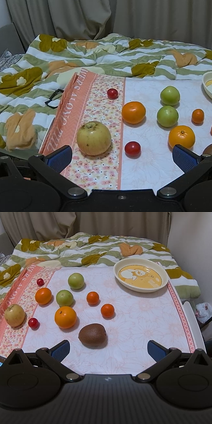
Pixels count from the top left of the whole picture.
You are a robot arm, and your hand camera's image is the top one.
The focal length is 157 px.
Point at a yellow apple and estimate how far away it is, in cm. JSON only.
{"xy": [93, 138], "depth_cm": 29.2}
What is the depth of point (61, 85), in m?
0.827
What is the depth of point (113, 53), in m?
1.145
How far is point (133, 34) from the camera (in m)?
1.478
